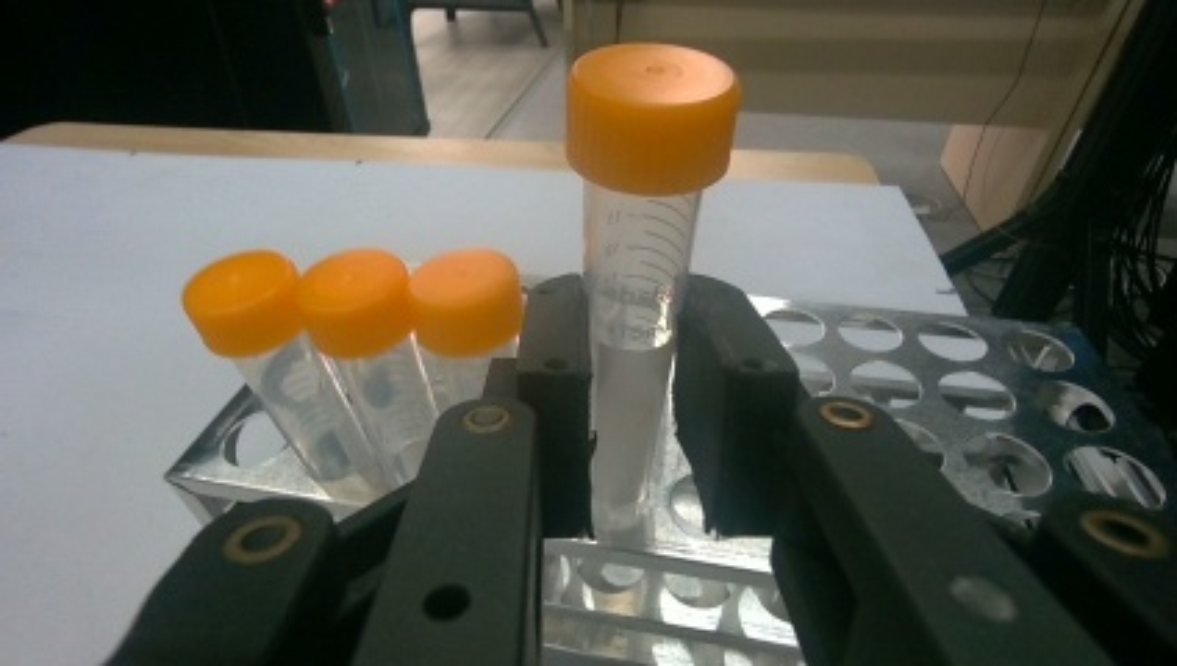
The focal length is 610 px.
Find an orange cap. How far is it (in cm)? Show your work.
Pixel: (240, 295)
Edges: (189, 315), (295, 294)
Span in pixels = √((295 - 189)² + (315 - 294)²) = 108 px
Actual span ≈ 1.9 cm
Distance = focal length · actual span / span in pixels = 610 · 1.9 / 108 = 10.7 cm
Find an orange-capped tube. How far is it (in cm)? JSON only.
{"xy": [353, 287], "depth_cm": 10.8}
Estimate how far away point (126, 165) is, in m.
0.477
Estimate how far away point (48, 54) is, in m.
1.152
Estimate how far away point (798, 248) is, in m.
0.360
